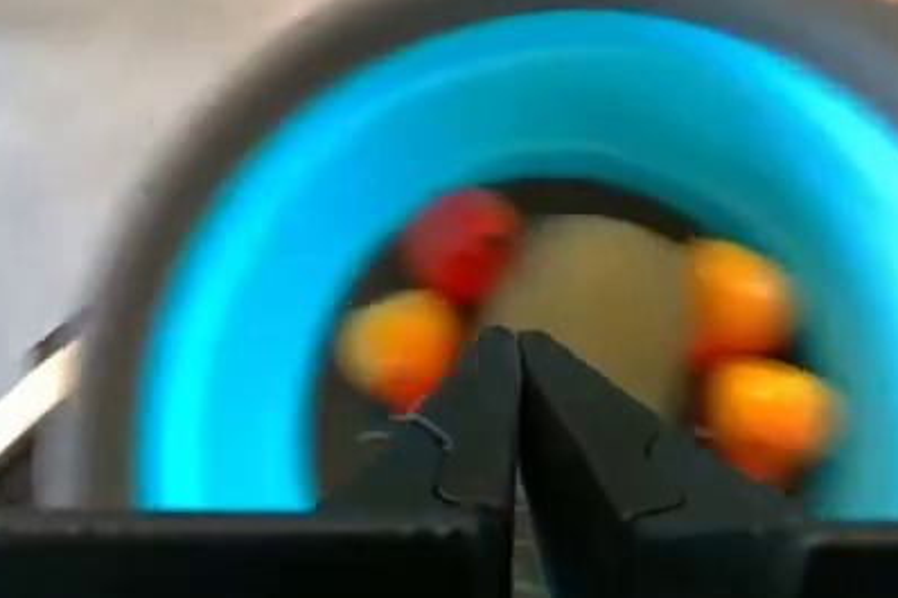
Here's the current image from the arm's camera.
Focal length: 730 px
The orange-yellow fruit at (x=400, y=341) lies roughly 7.7 centimeters from the fingertips.
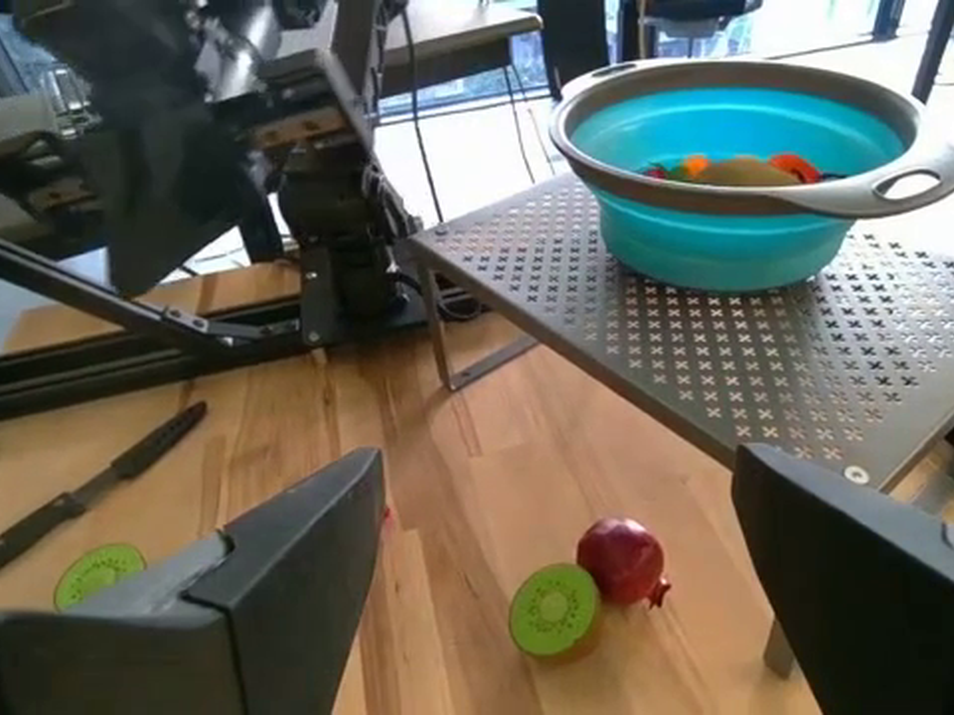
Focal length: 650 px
The bowl at (x=658, y=110) lies roughly 38.0 centimeters from the fingertips.
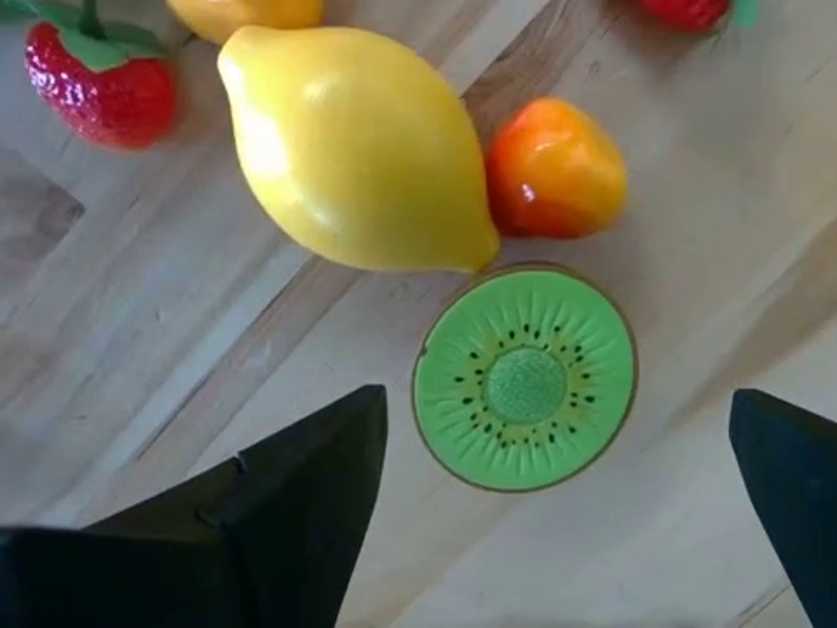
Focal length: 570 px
The yellow lemon at (x=358, y=147) lies roughly 6.1 centimeters from the fingertips.
